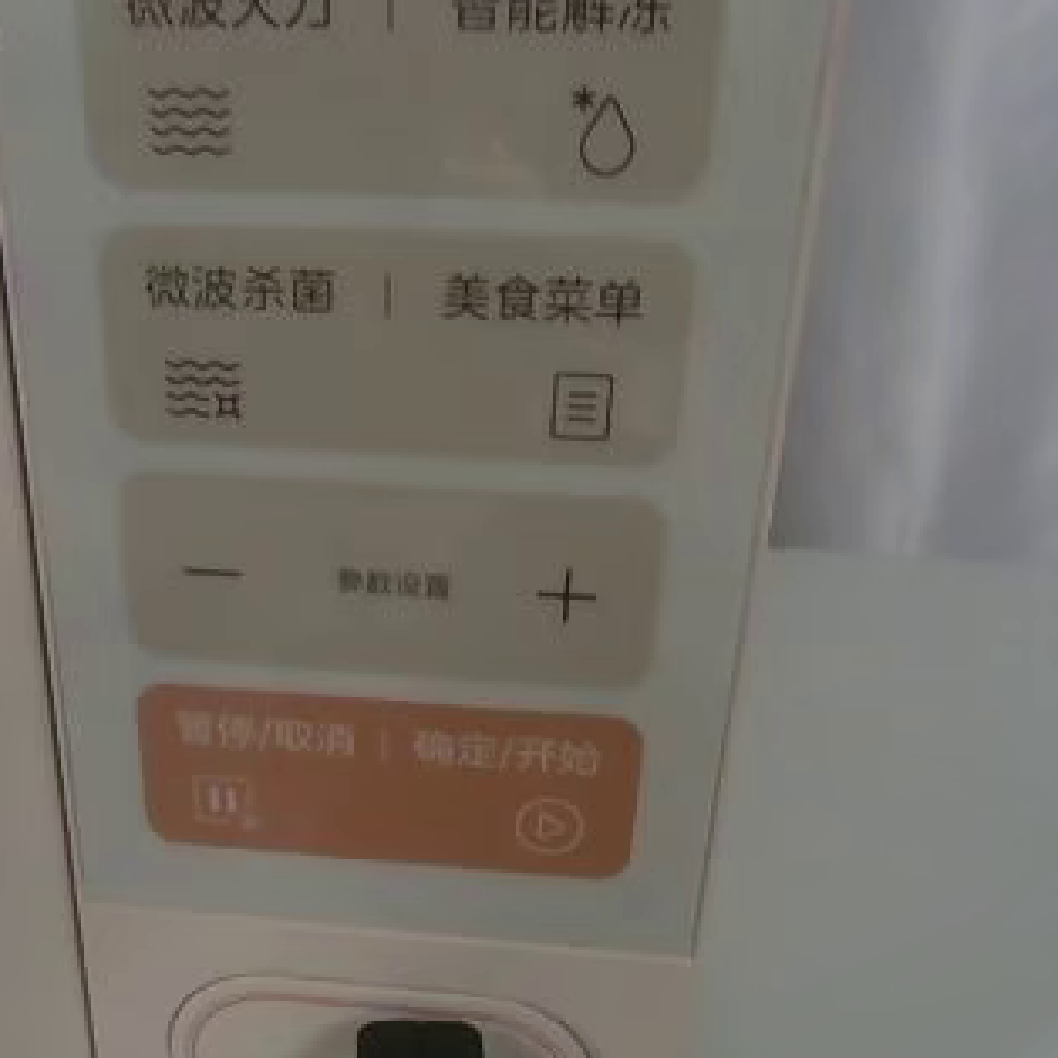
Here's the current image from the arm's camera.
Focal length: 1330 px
Out of the orange key and the button, the one further from the camera is the button.
Physically, the orange key is about 2.3 inches in length.
